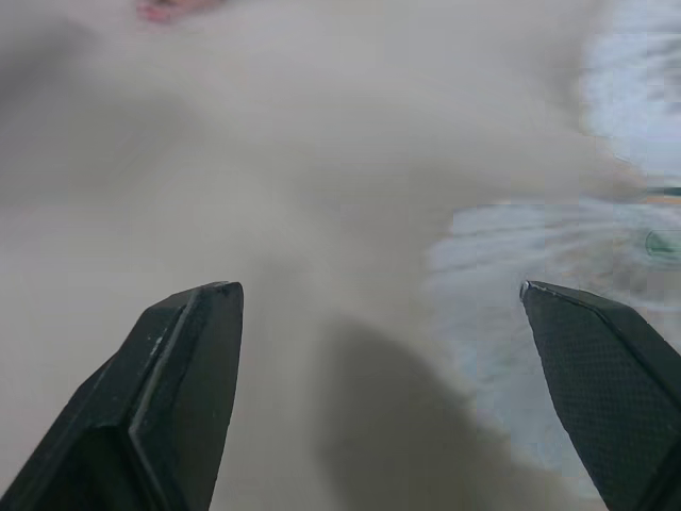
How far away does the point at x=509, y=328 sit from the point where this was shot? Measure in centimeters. It's 12.1cm away.
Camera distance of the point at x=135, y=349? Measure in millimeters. The point at x=135, y=349 sits about 63mm away.
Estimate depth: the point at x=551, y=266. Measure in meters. It's about 0.132m away.
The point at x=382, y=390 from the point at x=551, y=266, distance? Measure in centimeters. About 6.7cm apart.
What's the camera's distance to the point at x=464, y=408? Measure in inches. The camera is 4.3in from the point at x=464, y=408.
